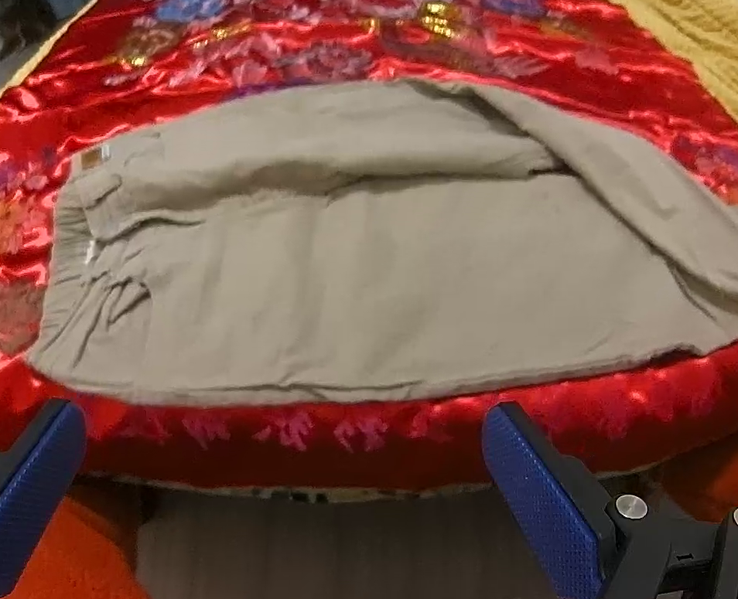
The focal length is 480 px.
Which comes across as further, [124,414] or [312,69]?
[312,69]

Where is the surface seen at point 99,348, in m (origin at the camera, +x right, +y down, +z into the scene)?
(-0.193, 0.039, 0.306)

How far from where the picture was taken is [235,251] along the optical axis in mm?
373

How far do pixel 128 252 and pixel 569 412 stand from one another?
14.77 inches

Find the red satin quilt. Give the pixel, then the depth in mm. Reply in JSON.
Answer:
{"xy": [364, 26], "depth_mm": 631}

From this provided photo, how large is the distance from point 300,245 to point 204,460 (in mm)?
186

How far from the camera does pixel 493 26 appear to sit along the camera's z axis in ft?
2.302

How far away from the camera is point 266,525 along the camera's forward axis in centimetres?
68.8

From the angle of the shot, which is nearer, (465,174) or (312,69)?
(465,174)

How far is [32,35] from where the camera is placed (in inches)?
71.72

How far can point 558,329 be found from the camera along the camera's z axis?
35.4cm

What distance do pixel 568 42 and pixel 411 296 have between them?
2.032 ft

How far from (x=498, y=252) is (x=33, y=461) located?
0.377 m

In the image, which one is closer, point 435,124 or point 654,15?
point 435,124

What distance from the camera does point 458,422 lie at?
1.025 feet

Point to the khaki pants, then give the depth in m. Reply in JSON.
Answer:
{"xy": [326, 259], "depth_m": 0.378}

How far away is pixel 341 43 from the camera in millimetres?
619

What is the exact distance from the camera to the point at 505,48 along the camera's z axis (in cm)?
65.9

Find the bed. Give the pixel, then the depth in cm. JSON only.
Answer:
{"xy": [364, 437], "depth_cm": 31.0}

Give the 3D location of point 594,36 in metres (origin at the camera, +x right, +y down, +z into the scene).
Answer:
(0.446, -0.470, 0.725)
